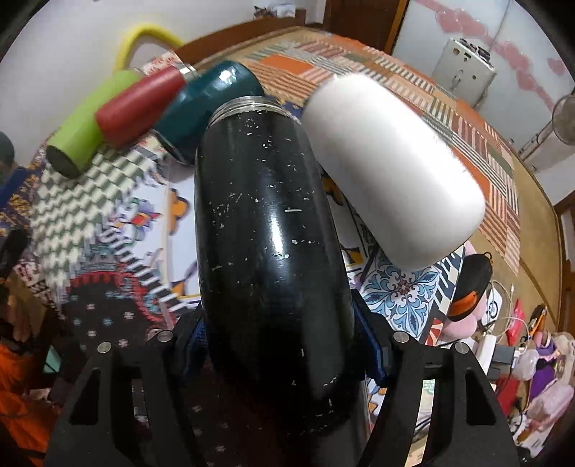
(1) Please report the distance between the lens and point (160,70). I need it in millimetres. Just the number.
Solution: 173
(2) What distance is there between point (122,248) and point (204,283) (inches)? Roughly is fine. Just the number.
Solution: 5
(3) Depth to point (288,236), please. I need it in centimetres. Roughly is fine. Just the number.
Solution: 7
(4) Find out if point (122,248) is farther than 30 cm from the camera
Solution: No.
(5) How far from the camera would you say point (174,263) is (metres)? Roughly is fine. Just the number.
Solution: 0.15
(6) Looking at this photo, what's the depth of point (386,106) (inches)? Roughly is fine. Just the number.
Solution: 4
